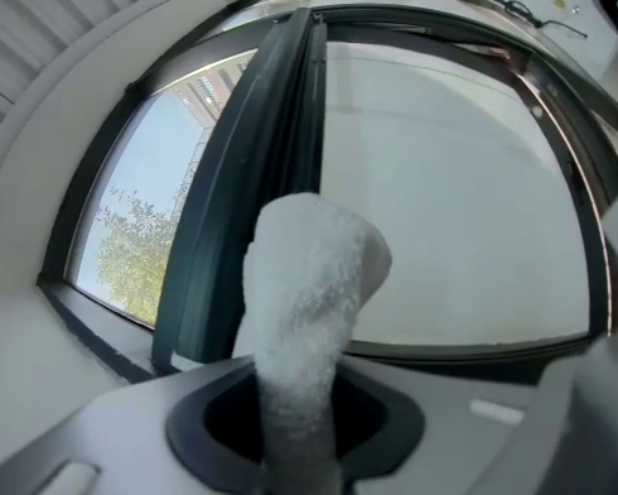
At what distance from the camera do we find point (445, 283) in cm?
24.0

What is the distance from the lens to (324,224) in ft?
0.33

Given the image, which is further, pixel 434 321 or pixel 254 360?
pixel 434 321

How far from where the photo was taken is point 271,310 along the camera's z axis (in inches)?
3.38

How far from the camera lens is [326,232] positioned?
10.0 centimetres

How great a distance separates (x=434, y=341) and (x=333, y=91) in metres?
0.49

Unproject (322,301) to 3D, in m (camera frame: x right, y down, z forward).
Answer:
(0.007, 0.025, 0.089)

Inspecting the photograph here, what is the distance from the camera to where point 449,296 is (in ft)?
0.77

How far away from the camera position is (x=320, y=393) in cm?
7.6

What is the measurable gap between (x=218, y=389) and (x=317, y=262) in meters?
0.07

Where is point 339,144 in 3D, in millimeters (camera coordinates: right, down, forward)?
(57, -177, 312)

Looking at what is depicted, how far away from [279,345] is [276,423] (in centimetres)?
4.2

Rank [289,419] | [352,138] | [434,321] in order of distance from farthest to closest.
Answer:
[352,138], [434,321], [289,419]

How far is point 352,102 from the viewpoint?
346 millimetres

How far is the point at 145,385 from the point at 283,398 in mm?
60

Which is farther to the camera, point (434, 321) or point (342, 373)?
point (434, 321)

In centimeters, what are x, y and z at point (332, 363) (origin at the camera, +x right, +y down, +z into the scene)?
(1.2, 5.4, 8.1)

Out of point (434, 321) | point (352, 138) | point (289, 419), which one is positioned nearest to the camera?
point (289, 419)

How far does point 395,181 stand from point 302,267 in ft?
0.87

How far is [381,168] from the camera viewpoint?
0.966 feet

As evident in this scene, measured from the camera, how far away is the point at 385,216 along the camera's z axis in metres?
0.27

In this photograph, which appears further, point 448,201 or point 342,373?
point 448,201

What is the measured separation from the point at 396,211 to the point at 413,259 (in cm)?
7.2
